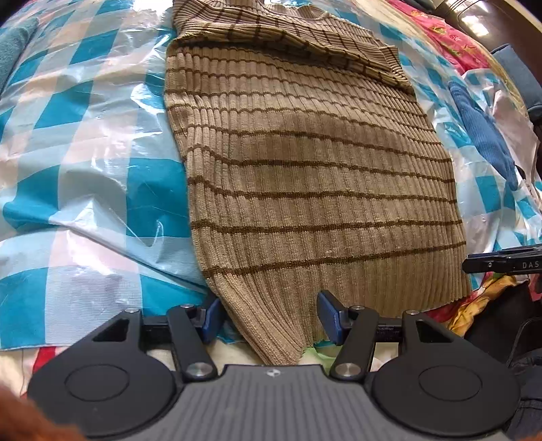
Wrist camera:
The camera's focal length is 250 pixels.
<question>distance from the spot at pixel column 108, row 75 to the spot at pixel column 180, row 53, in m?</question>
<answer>0.077 metres</answer>
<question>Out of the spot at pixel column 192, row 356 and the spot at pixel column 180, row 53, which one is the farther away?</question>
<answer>the spot at pixel column 180, row 53</answer>
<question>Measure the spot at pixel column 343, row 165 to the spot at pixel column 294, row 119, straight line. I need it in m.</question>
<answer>0.058 metres</answer>
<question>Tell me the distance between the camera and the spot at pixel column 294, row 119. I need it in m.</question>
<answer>0.202 metres</answer>
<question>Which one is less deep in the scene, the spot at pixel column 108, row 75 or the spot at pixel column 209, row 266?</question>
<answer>the spot at pixel column 209, row 266</answer>
